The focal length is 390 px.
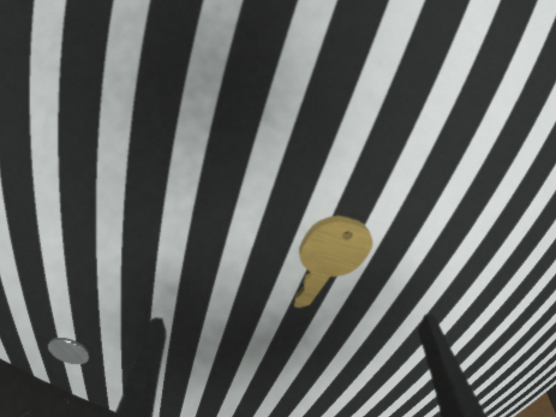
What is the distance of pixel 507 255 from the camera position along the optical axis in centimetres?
15.8

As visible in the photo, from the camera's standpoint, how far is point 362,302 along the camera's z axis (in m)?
0.165

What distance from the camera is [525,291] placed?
17.8cm

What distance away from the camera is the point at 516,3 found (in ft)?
0.305

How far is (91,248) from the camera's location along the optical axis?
0.437ft

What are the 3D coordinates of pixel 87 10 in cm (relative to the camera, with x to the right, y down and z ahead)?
(-5.0, -5.4, 8.6)

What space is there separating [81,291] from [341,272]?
0.108 meters

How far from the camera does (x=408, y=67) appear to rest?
10.5 centimetres

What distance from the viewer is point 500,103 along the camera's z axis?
0.373 feet

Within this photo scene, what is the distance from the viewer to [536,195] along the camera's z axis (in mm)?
139

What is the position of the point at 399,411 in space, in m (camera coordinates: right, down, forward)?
(0.091, 0.148, 0.249)

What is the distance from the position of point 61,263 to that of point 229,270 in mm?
68
